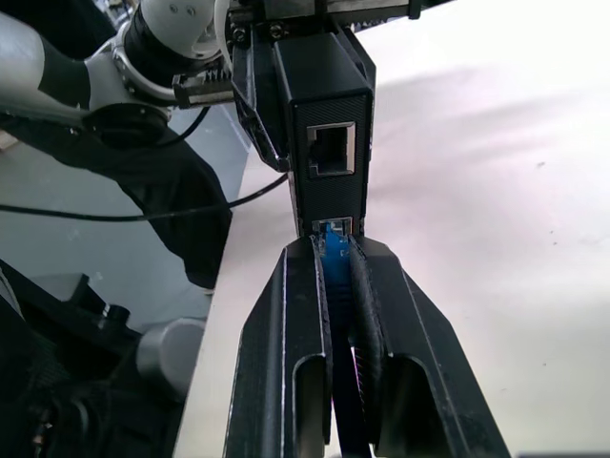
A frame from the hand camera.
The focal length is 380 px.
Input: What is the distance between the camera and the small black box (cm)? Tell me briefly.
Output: The distance between the lens and the small black box is 9.1 cm.
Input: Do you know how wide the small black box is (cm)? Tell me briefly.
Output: The width across the small black box works out to 2.0 cm.
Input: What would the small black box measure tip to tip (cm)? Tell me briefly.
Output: The length of the small black box is about 5.2 cm.
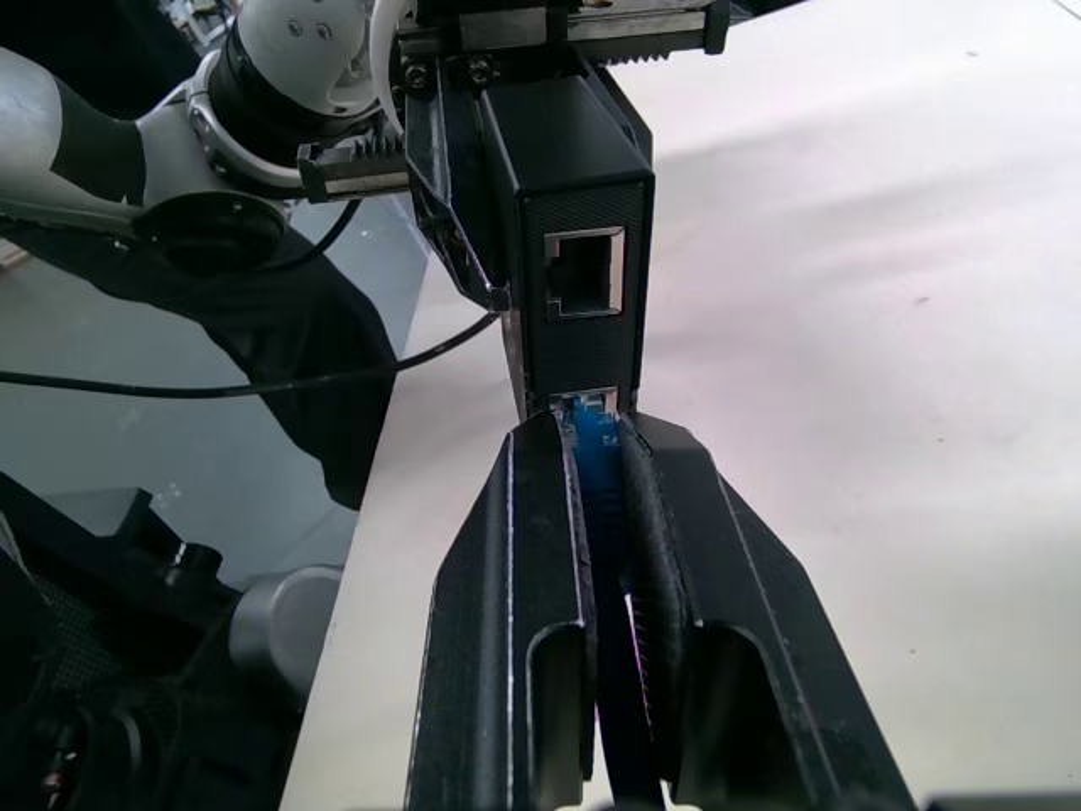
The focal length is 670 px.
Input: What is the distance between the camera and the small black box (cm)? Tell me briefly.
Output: The distance between the lens and the small black box is 9.8 cm.
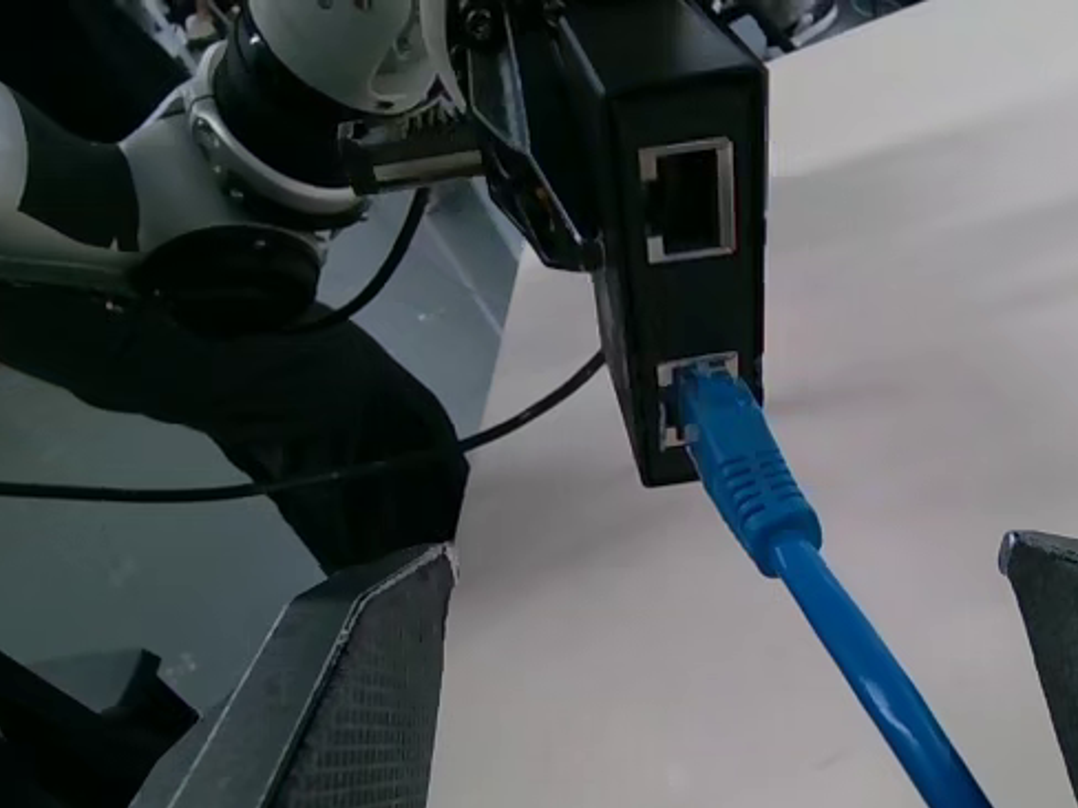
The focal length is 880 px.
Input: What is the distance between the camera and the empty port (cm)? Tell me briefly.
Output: The distance between the lens and the empty port is 11.8 cm.
